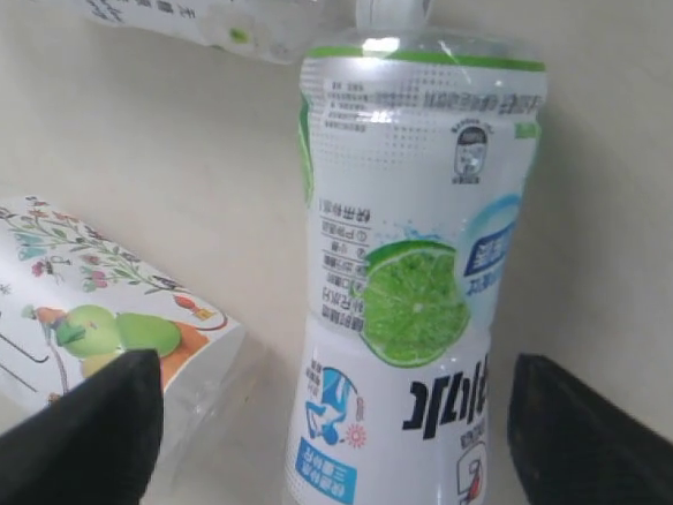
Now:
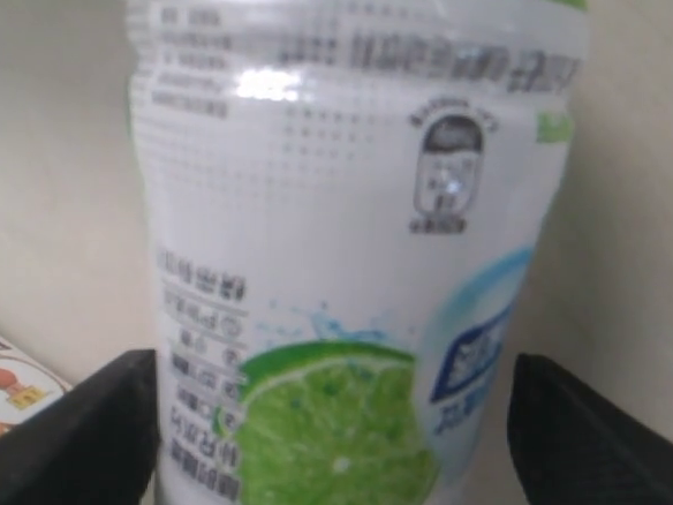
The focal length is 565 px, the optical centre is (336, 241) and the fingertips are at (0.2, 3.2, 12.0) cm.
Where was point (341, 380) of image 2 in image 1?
[418, 261]
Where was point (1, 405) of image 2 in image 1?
[190, 317]
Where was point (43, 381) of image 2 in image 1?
[208, 306]
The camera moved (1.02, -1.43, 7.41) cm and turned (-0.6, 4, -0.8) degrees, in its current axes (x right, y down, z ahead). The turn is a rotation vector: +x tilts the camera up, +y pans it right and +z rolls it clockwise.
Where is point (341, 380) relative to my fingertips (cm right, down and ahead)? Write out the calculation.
Same point in image 1: (418, 261)
Lens distortion: small
Without the rotation = (418, 261) rotated by (0.6, -4, 0.8) degrees = (378, 256)
Parallax in y = 256 − 380 = -124 px
Pixels from centre = 256 − 241 = 15 px
Depth = (focal length × move down − pixels from centre × move ahead) ÷ parallax = (565 × (-1.43) − 15 × 7.41) ÷ (-124) = (-807.95 − 111.15) ÷ (-124) = -919.1 ÷ (-124) = 7.4 cm
Right of the camera = (x − centre x) × depth ÷ focal length = (341 − 336) × 7.4 ÷ 565 = 0.1 cm
Down from the camera = (y − centre y) × depth ÷ focal length = (380 − 241) × 7.4 ÷ 565 = 1.8 cm
Offset = (right, down, depth) − fingertips = (0.1, 1.8, 7.4) − (0.2, 3.2, 12.0) = (-0.1, -1.4, -4.6) cm
Would closing now pinch that exact spot? no
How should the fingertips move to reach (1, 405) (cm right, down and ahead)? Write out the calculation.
Same point in image 1: (190, 317)
Lens distortion: small
Without the rotation = (190, 317) rotated by (0.6, -4, 0.8) degrees = (146, 310)
Parallax in x = 146 − 1 = 145 px
Pixels from centre = 146 − 336 = -190 px
Depth = (focal length × move right − pixels from centre × move ahead) ÷ parallax = (565 × 1.02 − (-190) × 7.41) ÷ 145 = (576.3 − (-1407.9)) ÷ 145 = 1984.2 ÷ 145 = 13.7 cm
Right of the camera = (x − centre x) × depth ÷ focal length = (1 − 336) × 13.7 ÷ 565 = -8.1 cm
Down from the camera = (y − centre y) × depth ÷ focal length = (405 − 241) × 13.7 ÷ 565 = 4.0 cm
Offset = (right, down, depth) − fingertips = (-8.1, 4.0, 13.7) − (0.2, 3.2, 12.0) = (-8.3, 0.8, 1.7) cm
Would closing now pinch that exact spot? no
